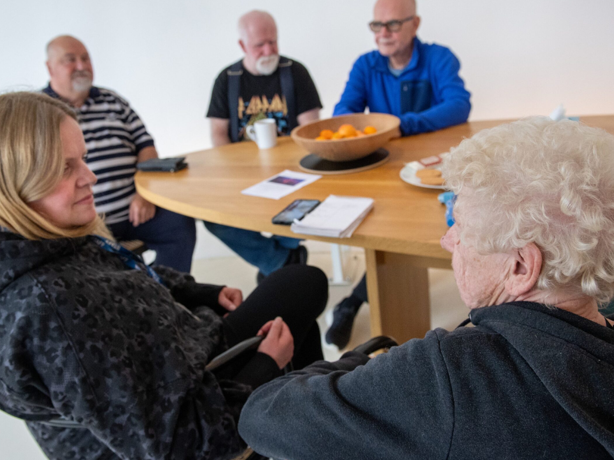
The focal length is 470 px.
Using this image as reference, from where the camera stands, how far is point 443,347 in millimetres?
584

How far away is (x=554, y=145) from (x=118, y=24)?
12.5 feet

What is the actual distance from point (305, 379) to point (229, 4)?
3.37 m

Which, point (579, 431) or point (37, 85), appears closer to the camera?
point (579, 431)

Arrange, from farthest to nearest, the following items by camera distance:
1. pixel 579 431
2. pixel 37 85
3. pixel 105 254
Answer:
1. pixel 37 85
2. pixel 105 254
3. pixel 579 431

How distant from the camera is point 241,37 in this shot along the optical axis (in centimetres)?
267

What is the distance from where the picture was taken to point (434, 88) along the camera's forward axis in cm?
245

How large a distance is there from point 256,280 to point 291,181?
1324 mm

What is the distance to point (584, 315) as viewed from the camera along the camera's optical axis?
658mm

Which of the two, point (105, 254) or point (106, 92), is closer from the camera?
point (105, 254)

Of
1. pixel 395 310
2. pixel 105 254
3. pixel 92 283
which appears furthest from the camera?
pixel 395 310

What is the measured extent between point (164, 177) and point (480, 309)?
1603mm

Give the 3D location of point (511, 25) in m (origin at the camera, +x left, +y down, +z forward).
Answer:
(-1.30, -1.30, 3.06)

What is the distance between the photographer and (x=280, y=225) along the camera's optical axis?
1291mm

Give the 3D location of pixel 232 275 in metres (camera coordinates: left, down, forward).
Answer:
(0.48, 0.29, 2.98)

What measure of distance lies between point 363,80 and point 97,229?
1.82 m

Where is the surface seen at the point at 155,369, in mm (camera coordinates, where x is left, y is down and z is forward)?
(289, 266, 894)

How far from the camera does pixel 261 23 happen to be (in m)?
2.56

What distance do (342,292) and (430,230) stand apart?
1.51m

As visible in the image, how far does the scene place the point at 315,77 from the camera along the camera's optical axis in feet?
11.8

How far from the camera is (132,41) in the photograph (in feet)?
12.1

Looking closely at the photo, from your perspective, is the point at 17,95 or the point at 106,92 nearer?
the point at 17,95

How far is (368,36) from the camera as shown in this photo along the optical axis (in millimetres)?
3346
